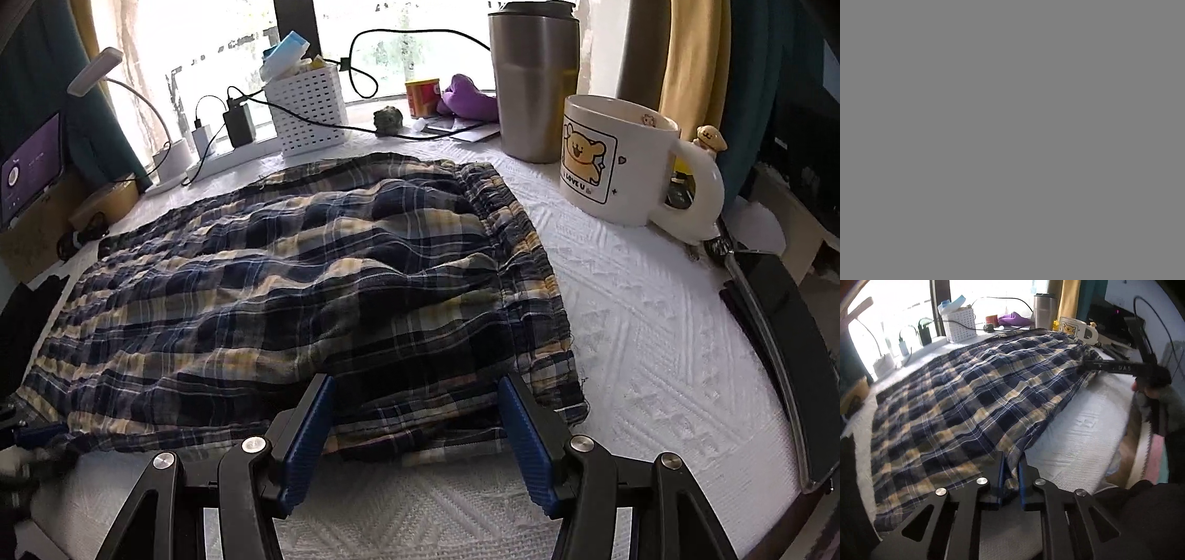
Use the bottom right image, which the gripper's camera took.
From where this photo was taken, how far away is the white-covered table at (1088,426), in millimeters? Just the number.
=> 156
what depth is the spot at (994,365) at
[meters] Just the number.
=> 0.187
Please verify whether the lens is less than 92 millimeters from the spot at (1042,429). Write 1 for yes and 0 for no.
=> 0
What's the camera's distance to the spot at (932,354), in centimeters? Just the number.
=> 33.8
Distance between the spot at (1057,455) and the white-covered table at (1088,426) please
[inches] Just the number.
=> 2.6
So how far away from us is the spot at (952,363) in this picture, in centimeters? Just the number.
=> 22.7
